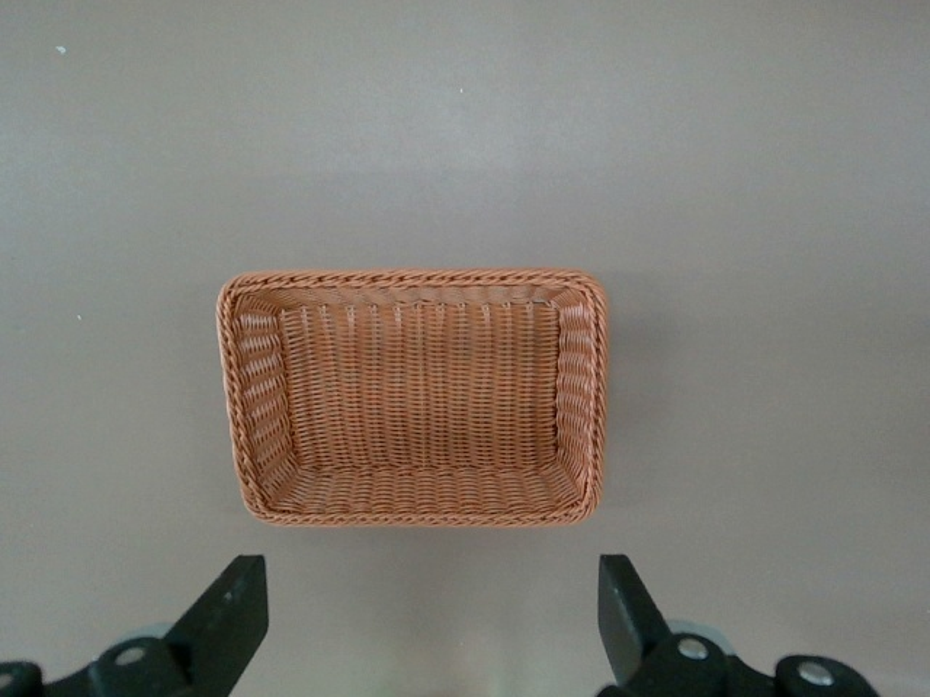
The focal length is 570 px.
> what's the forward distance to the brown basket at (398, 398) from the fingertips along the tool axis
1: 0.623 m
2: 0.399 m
2
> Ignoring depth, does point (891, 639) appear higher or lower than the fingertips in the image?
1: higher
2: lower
2
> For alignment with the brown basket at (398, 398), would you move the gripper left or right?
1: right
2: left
2
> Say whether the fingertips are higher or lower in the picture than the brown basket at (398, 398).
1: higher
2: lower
2
